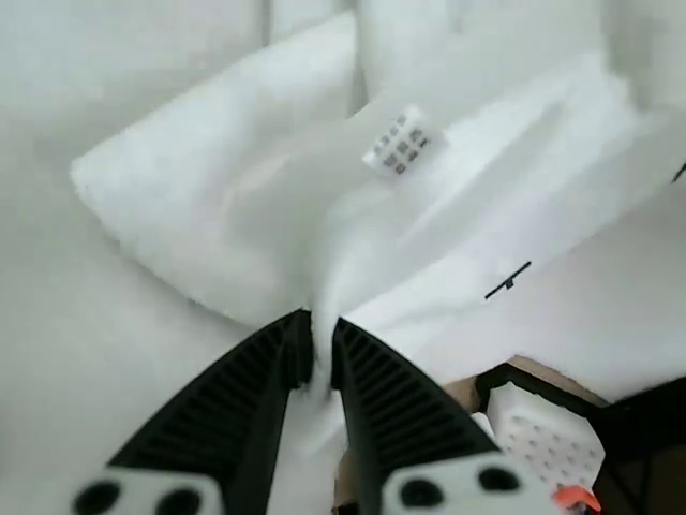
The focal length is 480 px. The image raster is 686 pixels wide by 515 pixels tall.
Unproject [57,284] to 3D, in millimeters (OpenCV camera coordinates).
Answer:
(-107, 10, 183)

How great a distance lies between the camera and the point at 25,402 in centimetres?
20.8

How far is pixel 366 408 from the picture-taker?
96mm

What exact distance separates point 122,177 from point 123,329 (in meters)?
0.072

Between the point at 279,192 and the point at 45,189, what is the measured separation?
83 mm

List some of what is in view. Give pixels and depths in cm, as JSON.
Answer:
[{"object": "white shirt", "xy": [268, 205], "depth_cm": 15.6}]

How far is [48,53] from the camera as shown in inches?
5.85

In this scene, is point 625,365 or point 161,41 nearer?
point 161,41

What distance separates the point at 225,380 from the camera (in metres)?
0.100

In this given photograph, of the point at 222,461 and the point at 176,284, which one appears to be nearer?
the point at 222,461

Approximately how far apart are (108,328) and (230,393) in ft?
0.385

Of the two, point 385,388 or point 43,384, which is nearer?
point 385,388

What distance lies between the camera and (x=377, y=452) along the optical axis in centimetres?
8.5

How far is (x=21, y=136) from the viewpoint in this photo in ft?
0.522

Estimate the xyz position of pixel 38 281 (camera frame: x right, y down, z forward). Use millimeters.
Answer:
(-114, 9, 183)

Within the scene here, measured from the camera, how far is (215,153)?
0.151 m

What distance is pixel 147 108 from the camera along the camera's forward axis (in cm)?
15.7

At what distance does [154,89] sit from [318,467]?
0.587 feet
